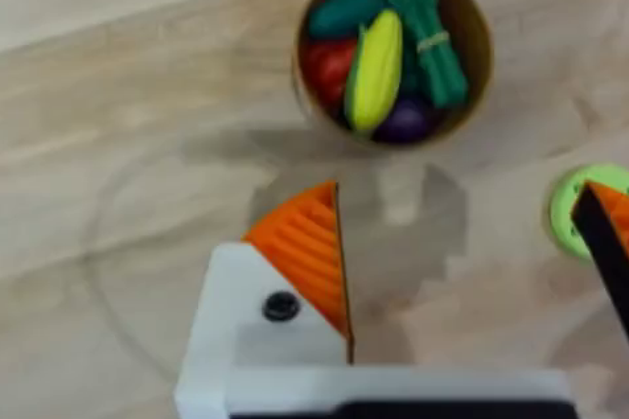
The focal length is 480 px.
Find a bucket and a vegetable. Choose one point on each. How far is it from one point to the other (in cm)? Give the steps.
Bucket: pixel (472, 20), depth: about 37.9 cm
Vegetable: pixel (374, 69), depth: about 35.5 cm
Gap across the image: about 9.1 cm
Depth gap = 37.9 - 35.5 = 2.4 cm
Straight-line distance = sqrt(gap across the image^2 + depth gap^2) = sqrt(9.1^2 + 2.4^2) = 9.4 cm
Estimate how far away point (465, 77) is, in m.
0.38
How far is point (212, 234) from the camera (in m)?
0.42
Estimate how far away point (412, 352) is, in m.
0.42
